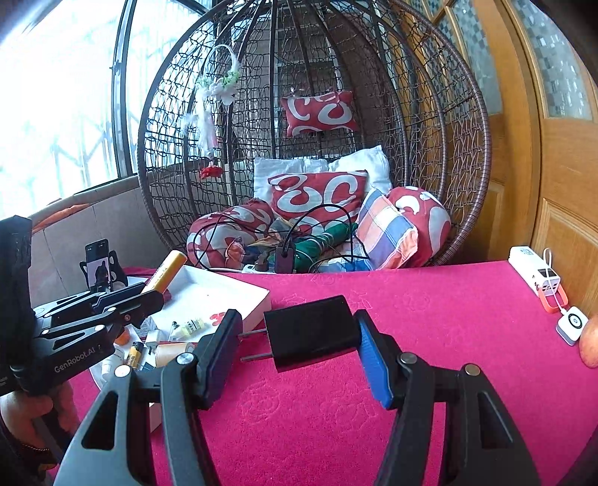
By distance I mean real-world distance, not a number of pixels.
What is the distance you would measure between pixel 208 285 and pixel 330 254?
1.109 feet

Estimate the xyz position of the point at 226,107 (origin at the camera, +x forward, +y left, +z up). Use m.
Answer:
(0.779, 0.289, 0.599)

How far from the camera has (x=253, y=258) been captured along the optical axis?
59.6cm

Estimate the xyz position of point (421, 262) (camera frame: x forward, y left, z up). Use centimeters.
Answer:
(42.1, -25.5, -2.0)

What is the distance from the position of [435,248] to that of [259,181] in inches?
28.86

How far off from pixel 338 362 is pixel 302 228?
597 millimetres

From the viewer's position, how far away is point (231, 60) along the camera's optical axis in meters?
0.472

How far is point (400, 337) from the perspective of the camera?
28.8cm

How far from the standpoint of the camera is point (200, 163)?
0.780m

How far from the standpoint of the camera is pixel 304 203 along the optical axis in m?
0.834

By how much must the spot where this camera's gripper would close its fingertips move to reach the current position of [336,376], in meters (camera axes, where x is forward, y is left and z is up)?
(0.124, -0.048, -0.116)

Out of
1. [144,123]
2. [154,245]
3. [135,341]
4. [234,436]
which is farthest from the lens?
[154,245]

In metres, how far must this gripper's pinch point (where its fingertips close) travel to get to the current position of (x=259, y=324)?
0.253

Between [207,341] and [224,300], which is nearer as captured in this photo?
[207,341]

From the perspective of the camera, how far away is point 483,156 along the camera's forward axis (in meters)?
0.359

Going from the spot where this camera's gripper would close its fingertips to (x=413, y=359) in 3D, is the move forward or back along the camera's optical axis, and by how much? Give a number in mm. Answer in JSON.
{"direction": "back", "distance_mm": 59}

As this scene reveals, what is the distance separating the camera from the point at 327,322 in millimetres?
102

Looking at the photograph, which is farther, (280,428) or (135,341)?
(135,341)

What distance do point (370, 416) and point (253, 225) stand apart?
60.9cm

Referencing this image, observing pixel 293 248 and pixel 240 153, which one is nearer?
pixel 293 248

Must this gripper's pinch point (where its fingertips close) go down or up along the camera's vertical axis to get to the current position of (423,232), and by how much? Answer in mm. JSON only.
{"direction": "up", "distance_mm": 76}

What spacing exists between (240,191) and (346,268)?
1.978 feet

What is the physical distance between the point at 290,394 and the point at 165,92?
84.4 cm

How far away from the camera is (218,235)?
0.573 metres

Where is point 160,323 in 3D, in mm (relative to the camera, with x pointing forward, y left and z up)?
(366, 257, -133)

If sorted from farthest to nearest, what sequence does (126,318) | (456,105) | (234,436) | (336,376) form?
(456,105), (336,376), (234,436), (126,318)

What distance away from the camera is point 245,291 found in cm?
40.3
